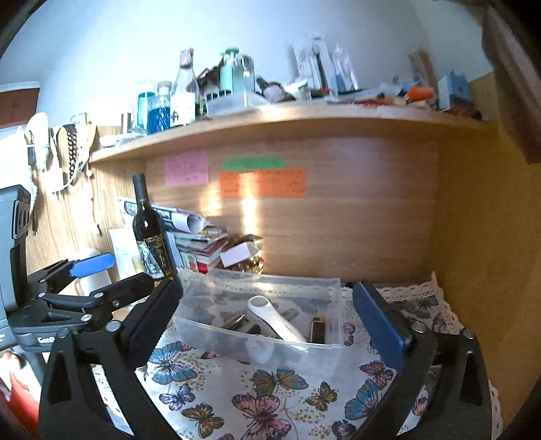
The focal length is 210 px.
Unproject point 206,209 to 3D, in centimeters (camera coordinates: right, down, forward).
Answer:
(-15.4, -4.1, 53.0)

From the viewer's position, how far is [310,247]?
1.580 ft

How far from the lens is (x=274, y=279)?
15.22 inches

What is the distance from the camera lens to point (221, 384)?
22.7 cm

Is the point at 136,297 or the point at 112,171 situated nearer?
the point at 136,297

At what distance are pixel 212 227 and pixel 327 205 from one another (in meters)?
0.284

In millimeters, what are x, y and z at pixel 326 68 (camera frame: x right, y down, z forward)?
(120, -308, 315)

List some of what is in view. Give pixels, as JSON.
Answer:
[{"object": "wooden side panel", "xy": [487, 237]}, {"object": "lace edging", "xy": [409, 289]}]

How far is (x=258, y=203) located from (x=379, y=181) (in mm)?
279

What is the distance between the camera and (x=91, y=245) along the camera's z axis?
37.4 cm

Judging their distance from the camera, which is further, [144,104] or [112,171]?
[112,171]

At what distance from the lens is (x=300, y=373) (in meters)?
0.239

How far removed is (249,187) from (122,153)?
294mm

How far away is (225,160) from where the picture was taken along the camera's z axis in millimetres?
475

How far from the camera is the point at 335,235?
0.456 meters

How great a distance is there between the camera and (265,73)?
401 millimetres

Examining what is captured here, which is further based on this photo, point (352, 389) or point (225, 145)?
point (225, 145)

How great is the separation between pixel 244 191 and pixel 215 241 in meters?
0.136
